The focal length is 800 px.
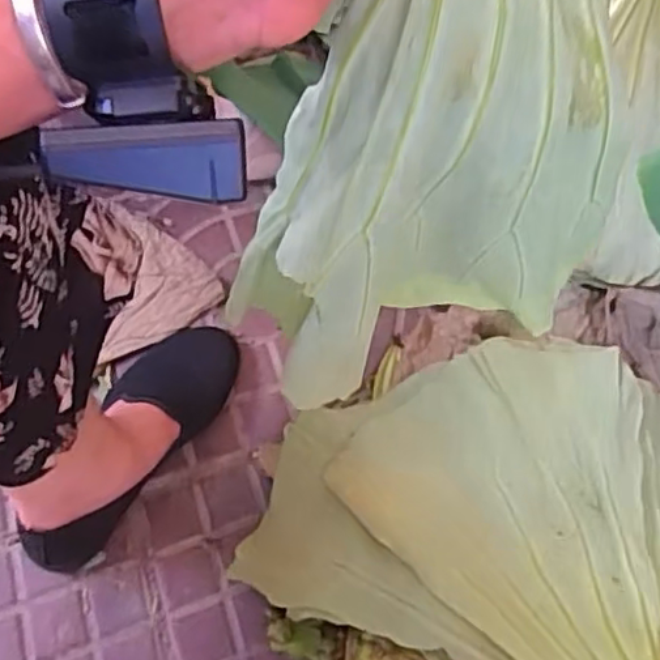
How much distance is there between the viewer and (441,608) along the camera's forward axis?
503 millimetres

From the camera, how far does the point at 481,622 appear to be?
49.2cm

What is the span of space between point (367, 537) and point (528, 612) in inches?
4.66

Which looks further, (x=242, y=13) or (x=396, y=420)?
(x=396, y=420)

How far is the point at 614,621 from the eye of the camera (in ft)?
1.619

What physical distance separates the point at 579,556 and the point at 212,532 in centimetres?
32.4

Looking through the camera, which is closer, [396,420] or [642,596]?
[642,596]

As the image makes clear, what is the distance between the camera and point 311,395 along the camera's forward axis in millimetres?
441

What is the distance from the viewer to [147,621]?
2.275 feet

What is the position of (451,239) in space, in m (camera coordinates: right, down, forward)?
(0.063, -0.048, 0.408)

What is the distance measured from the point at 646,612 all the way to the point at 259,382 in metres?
0.393

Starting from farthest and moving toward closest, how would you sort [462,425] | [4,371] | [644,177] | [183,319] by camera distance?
[183,319]
[462,425]
[644,177]
[4,371]

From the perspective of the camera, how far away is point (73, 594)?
70.1cm

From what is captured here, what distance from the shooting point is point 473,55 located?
30.3cm

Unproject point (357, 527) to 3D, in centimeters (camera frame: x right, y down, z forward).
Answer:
(2.0, 13.5, 57.3)

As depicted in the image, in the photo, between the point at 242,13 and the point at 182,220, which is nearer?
the point at 242,13

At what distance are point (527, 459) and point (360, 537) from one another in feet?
0.440

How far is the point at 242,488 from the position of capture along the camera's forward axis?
733 mm

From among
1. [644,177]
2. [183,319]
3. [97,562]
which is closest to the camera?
[644,177]

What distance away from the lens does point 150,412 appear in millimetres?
676

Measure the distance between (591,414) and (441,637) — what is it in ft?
0.708

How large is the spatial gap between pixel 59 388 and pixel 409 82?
0.316 meters

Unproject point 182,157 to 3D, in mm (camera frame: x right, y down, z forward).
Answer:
(-52, -61, 276)
